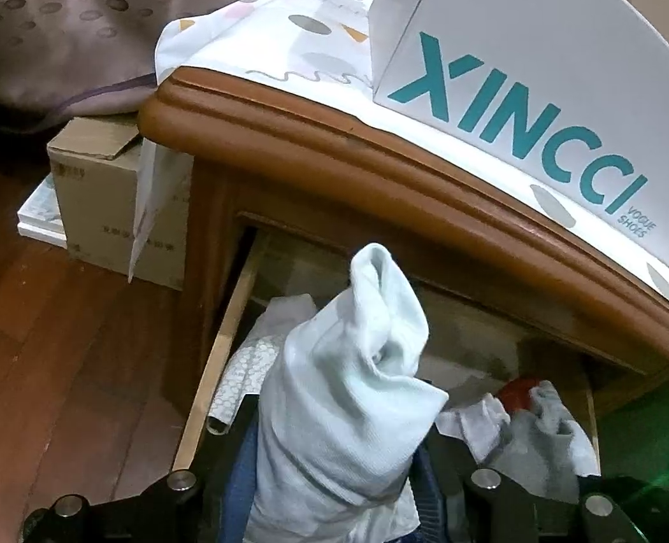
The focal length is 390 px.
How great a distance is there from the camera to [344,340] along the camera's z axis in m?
0.092

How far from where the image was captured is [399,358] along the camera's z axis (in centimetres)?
9.4

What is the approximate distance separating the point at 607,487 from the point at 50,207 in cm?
85.4

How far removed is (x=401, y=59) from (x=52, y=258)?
2.223 feet

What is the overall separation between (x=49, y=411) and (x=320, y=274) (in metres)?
0.442

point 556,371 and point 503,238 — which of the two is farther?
point 556,371

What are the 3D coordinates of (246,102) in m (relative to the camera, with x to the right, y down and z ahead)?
(-0.036, -0.070, 0.149)

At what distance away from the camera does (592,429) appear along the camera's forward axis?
1.015 feet

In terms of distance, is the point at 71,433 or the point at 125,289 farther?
the point at 125,289

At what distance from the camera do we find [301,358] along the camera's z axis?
9.8cm

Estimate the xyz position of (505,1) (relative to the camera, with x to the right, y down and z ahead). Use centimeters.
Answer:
(7.3, -11.9, 13.0)

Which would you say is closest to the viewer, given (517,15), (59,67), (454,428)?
(517,15)

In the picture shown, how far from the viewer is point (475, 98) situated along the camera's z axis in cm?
17.0

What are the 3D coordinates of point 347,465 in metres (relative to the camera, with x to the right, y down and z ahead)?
(0.003, 0.047, 0.088)

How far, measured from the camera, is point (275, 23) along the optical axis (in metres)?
0.215

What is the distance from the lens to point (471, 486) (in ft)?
0.233

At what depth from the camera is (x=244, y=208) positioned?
0.721 ft

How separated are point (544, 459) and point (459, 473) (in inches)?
7.78

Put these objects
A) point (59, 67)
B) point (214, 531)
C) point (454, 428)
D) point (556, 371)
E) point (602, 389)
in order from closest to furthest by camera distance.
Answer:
1. point (214, 531)
2. point (454, 428)
3. point (602, 389)
4. point (556, 371)
5. point (59, 67)

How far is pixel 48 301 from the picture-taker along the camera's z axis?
0.526m

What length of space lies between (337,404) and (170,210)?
0.468 metres

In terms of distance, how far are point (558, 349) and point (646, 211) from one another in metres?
0.252

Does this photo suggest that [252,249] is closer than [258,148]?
No
